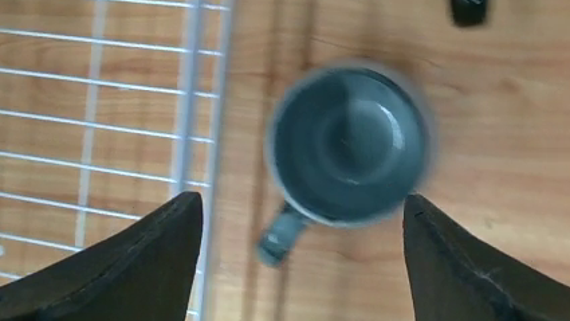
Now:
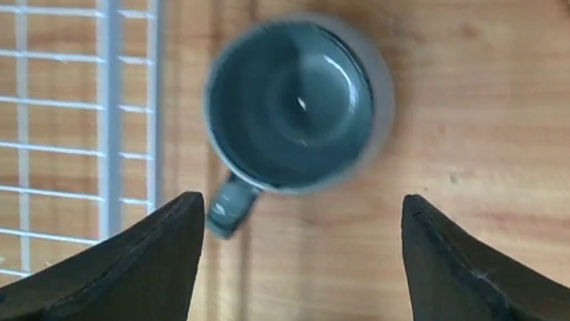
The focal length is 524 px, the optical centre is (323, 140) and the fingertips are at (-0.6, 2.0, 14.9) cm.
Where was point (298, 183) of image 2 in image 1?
[350, 217]
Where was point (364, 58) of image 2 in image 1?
[421, 106]
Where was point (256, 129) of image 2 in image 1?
[308, 165]
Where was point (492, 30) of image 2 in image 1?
[532, 86]
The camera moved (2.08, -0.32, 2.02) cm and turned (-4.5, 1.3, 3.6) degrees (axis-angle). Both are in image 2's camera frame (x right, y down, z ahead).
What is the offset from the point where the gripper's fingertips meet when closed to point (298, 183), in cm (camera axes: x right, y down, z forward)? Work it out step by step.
In image 1: (350, 217)
Lens distortion: small
Corrected for the turn = (350, 217) rotated by (4.5, -1.3, -3.6) degrees = (341, 174)
Shift in x = 341 - 298 = 43 px
Pixels from centre = 341 - 323 = 18 px
Depth = (focal length · move right - pixels from centre · move ahead) / shift = (524 · 2.08 - 18 · 2.02) / 43 = (1089.92 - 36.36) / 43 = 1053.56 / 43 = 24.5 cm
Right of the camera = (x - centre x) · depth / focal length = (298 - 323) · 24.5 / 524 = -1.2 cm
Down from the camera = (y - centre y) · depth / focal length = (183 - 140) · 24.5 / 524 = 2.0 cm
From the fingertips = (right, down, depth) - fingertips = (-1.2, 2.0, 24.5) - (-0.6, 2.0, 14.9) = (-0.6, 0.0, 9.6) cm
Would closing now pinch that exact spot? no
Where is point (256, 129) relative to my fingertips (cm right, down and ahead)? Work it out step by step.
In image 1: (308, 165)
Lens distortion: small
Corrected for the turn = (308, 165) rotated by (4.5, -1.3, -3.6) degrees = (296, 125)
Shift in x = 296 - 256 = 40 px
Pixels from centre = 296 - 323 = -27 px
Depth = (focal length · move right - pixels from centre · move ahead) / shift = (524 · 2.08 - (-27) · 2.02) / 40 = (1089.92 - (-54.54)) / 40 = 1144.46 / 40 = 28.6 cm
Right of the camera = (x - centre x) · depth / focal length = (256 - 323) · 28.6 / 524 = -3.7 cm
Down from the camera = (y - centre y) · depth / focal length = (129 - 140) · 28.6 / 524 = -0.6 cm
From the fingertips = (right, down, depth) - fingertips = (-3.7, -0.6, 28.6) - (-0.6, 2.0, 14.9) = (-3.1, -2.6, 13.7) cm
Would closing now pinch that exact spot? no
